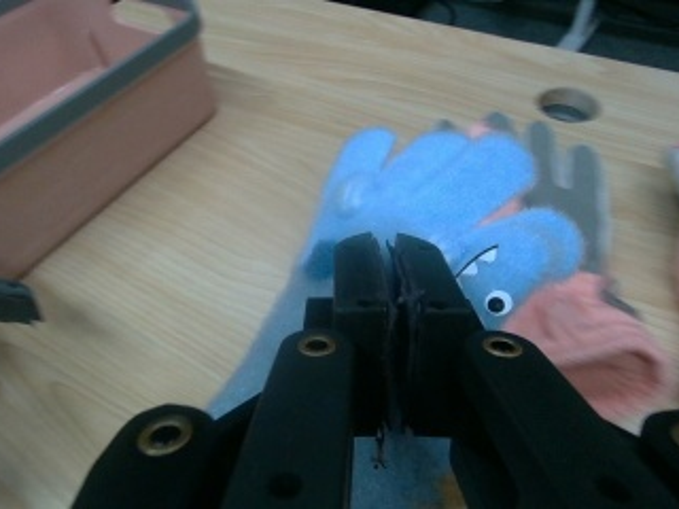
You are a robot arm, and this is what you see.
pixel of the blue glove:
440,191
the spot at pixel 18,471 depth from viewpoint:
23.6 centimetres
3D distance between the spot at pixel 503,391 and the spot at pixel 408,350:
2.1 centimetres
